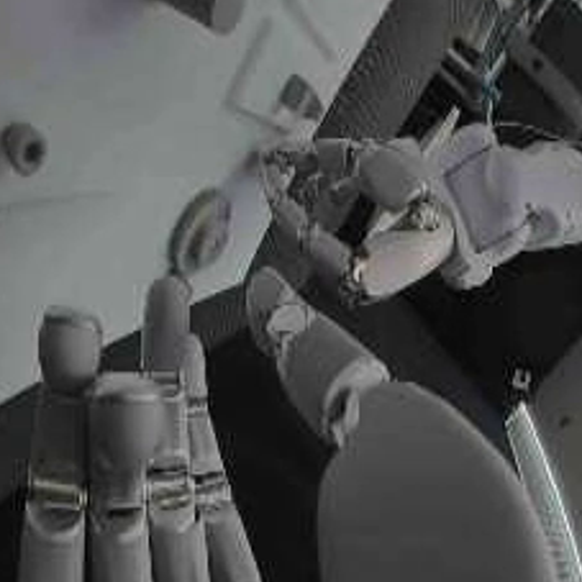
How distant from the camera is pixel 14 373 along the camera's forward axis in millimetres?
158

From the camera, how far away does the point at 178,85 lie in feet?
0.557

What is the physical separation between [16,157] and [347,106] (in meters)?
0.372

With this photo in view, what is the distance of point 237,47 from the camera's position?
0.191 m

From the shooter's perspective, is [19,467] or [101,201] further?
[19,467]

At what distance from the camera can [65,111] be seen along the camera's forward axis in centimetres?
11.7

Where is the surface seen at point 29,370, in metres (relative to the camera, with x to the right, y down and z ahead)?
(-0.157, 0.030, 0.170)

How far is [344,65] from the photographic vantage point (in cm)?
32.0

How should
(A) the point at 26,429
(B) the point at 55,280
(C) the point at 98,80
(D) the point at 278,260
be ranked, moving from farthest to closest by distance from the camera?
(D) the point at 278,260, (A) the point at 26,429, (B) the point at 55,280, (C) the point at 98,80

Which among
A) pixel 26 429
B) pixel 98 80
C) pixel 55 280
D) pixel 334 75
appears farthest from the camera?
pixel 334 75

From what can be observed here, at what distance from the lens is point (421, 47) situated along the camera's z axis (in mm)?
495

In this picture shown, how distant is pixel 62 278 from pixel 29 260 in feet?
0.094

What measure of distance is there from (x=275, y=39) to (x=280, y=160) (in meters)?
0.096

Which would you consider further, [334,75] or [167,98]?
[334,75]

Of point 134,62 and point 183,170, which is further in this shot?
point 183,170

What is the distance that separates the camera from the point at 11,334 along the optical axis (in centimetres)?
14.5

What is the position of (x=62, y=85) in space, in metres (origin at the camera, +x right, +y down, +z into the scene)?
(-0.082, -0.068, 0.109)

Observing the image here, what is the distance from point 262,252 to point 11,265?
0.335m

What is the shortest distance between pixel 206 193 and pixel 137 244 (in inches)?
2.41

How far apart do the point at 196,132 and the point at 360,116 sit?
12.58 inches

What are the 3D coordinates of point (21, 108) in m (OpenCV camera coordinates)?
(-0.091, -0.058, 0.098)

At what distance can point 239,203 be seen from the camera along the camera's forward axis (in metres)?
0.312

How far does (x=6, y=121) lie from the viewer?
0.307 feet
